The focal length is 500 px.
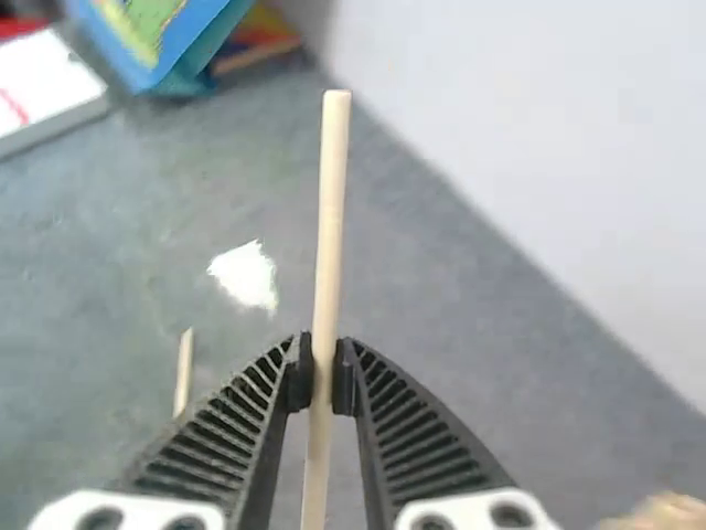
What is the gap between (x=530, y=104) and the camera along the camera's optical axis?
385 millimetres

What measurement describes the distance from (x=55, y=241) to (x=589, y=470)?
444 millimetres

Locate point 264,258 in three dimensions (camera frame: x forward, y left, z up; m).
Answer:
(0.420, 0.069, 0.000)

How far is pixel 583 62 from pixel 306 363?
0.320m

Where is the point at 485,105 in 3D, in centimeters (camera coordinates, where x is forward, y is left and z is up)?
(41.5, -11.5, 12.7)

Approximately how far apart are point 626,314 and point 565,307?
4.6cm

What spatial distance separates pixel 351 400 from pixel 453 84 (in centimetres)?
37.0

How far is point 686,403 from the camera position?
0.405 metres

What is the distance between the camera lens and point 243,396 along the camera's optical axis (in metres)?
0.102

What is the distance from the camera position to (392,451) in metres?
0.092

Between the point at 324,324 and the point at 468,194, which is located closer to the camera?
the point at 324,324

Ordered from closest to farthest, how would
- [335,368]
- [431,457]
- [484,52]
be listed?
1. [431,457]
2. [335,368]
3. [484,52]

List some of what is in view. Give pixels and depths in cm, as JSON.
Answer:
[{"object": "wooden chopstick", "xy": [329, 221], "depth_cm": 12.1}]

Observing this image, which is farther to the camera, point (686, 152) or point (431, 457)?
point (686, 152)

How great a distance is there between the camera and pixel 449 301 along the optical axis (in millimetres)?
423

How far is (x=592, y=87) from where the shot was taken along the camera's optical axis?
34.4 cm

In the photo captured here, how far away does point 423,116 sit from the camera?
473mm

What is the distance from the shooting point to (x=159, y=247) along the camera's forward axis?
0.411 metres
